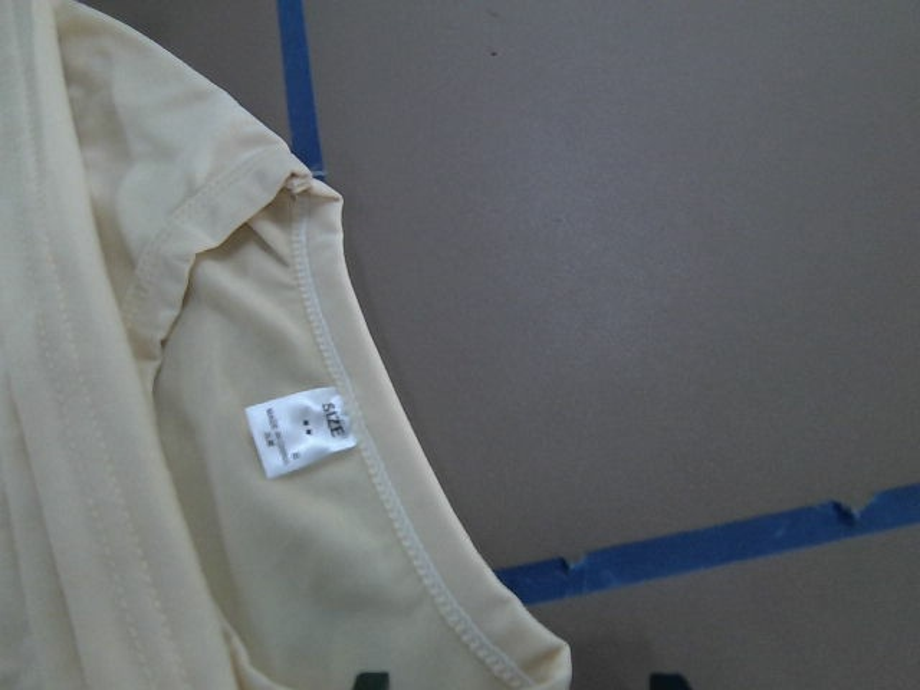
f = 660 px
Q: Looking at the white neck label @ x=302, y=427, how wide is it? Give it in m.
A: about 0.025 meters
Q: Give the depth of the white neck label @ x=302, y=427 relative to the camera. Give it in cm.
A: about 18.5 centimeters
